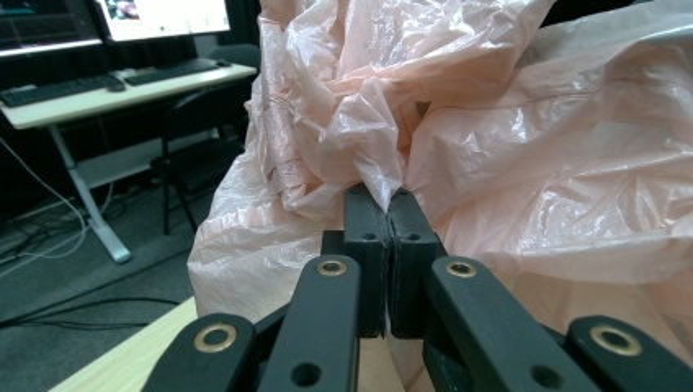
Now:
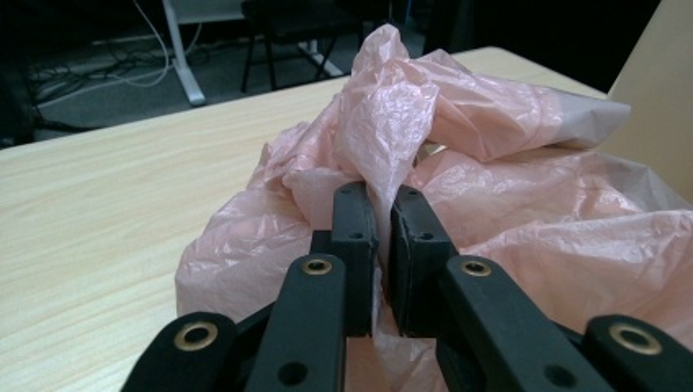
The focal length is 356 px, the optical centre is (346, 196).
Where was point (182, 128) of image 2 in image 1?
[131, 356]
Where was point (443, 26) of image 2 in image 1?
hidden
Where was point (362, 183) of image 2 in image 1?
moved
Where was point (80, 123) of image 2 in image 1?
out of view
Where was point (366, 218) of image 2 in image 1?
on the gripper
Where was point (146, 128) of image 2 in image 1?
[101, 366]
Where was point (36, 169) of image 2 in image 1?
out of view
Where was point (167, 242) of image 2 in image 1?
out of view
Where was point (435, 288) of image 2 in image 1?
on the gripper
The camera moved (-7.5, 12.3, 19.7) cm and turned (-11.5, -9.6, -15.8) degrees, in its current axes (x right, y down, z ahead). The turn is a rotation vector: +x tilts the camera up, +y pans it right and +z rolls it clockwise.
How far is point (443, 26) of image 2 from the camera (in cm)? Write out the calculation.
Match in image 1: hidden, so can't triangulate
Depth ~ 157.6 cm
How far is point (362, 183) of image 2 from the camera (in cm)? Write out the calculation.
Match in image 1: it moved, so can't triangulate
Depth ~ 11.6 cm
